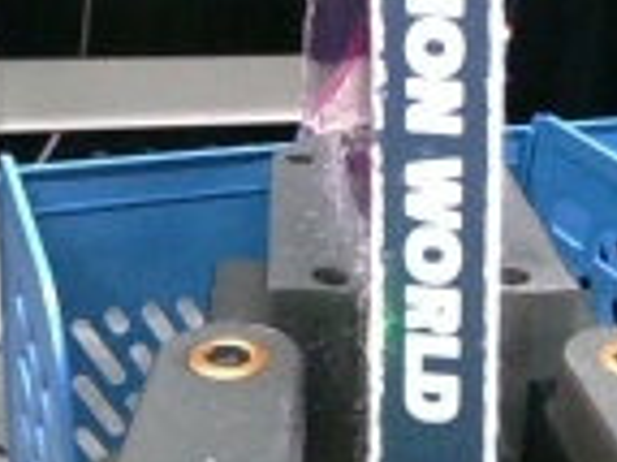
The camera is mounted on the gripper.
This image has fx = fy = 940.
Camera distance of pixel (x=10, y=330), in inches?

around 9.6 inches

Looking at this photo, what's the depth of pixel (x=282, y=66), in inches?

around 73.9 inches

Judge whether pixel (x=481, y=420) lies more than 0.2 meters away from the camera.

no

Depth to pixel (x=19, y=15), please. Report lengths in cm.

around 169.9 centimeters

